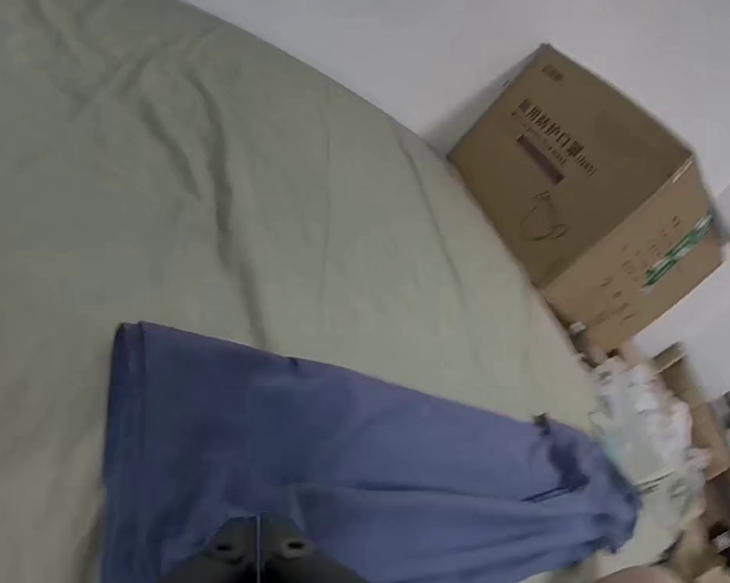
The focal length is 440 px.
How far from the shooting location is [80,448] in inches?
5.36

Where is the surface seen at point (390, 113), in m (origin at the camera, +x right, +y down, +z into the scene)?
(0.088, -0.504, 1.219)

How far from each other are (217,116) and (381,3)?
815mm

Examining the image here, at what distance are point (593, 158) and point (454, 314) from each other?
0.75 m

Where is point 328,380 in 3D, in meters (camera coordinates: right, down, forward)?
(-0.021, 0.052, 0.259)

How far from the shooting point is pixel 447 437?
31.9cm

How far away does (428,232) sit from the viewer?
0.62 metres

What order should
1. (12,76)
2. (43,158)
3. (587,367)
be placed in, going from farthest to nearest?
(587,367), (12,76), (43,158)

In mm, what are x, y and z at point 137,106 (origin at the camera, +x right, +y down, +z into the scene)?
(-186, -166, 328)

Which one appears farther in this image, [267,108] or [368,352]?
[267,108]

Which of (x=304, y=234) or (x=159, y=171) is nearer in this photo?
(x=159, y=171)

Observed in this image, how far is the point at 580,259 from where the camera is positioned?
0.93 meters

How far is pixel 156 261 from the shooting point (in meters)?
0.23

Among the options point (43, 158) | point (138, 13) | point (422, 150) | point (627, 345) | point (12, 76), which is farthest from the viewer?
point (627, 345)

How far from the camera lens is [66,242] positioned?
192 millimetres

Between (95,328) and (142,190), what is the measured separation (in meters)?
0.12

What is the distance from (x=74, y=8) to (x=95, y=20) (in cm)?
4.2

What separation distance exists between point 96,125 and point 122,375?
0.698 feet

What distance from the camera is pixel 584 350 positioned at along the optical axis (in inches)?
39.79

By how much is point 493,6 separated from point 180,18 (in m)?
0.84

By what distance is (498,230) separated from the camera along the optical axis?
111.7cm

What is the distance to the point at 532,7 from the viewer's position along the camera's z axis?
1070mm

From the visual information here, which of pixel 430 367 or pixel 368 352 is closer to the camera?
pixel 368 352
